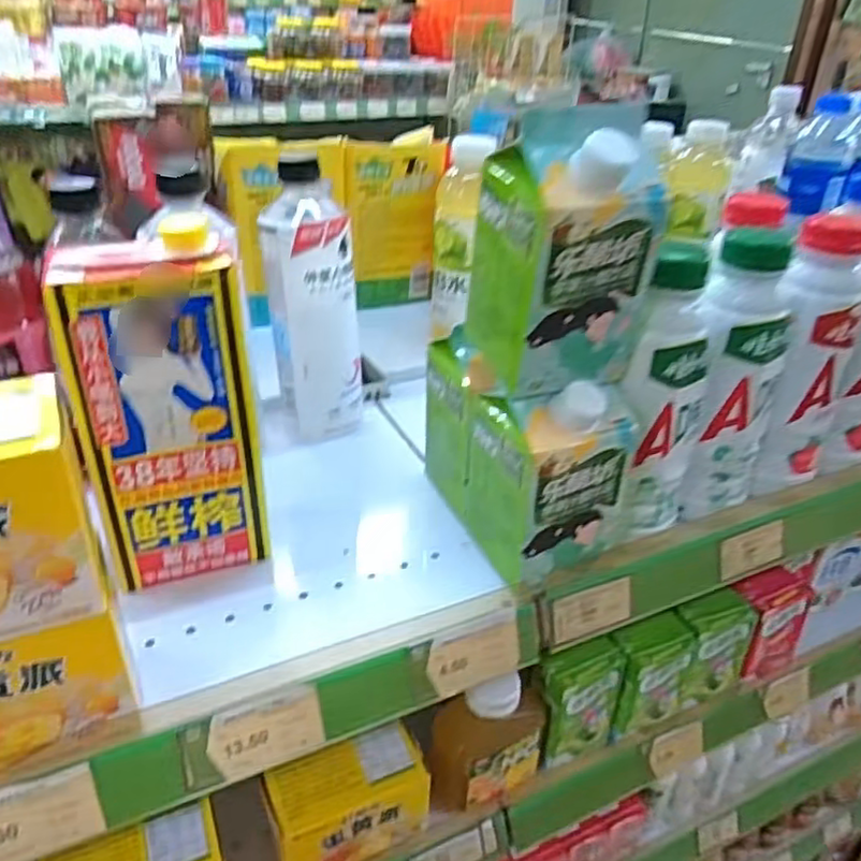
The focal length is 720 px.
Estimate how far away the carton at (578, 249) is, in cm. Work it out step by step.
Edge pixels: (585, 104), (549, 394)
Physical size: about 15.7 cm
Size in the image = sqrt((585 - 549)^2 + (394 - 104)^2) = 292 px
Distance from the camera = focal length * physical size / size in the image = 720 * 15.7 / 292 = 38.7 cm
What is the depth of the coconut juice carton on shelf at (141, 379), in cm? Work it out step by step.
Edge pixels: (129, 240), (210, 573)
Physical size: about 19.7 cm
Size in the image = sqrt((210 - 129)^2 + (573 - 240)^2) = 343 px
Distance from the camera = focal length * physical size / size in the image = 720 * 19.7 / 343 = 41.4 cm
